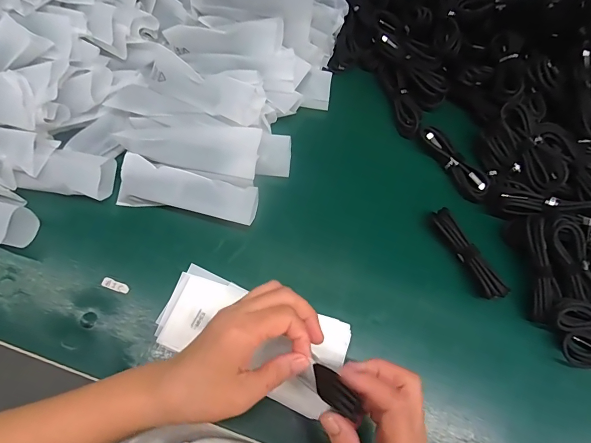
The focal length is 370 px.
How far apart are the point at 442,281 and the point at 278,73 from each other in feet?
1.000

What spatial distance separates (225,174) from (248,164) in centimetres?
3.0

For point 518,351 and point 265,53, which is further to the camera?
point 265,53

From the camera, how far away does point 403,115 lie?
18.95 inches

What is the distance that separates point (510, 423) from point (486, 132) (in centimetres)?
31.6

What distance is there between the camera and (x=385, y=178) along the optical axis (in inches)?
18.40

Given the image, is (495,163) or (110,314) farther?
(495,163)

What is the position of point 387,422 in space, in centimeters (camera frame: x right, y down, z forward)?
(6.2, 13.6, 25.1)

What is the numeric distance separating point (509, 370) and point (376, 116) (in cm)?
33.2

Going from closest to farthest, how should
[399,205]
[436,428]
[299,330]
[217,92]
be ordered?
[299,330] → [436,428] → [217,92] → [399,205]

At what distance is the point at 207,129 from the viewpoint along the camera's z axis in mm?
416

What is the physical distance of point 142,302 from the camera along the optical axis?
1.266 feet

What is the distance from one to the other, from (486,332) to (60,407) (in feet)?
1.298

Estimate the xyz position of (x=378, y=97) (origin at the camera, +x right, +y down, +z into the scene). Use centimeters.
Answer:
(11.1, -16.7, 49.3)

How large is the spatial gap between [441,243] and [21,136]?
1.518 ft

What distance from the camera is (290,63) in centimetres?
44.4

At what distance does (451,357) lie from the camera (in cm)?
38.2

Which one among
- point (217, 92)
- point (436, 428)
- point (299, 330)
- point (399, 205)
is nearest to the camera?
point (299, 330)

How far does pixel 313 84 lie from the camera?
473mm

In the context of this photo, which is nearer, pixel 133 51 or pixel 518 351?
pixel 518 351

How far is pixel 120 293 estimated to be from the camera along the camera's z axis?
15.32 inches

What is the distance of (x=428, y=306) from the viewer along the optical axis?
407 millimetres

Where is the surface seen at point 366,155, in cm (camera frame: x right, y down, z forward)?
(9.2, -8.5, 47.7)
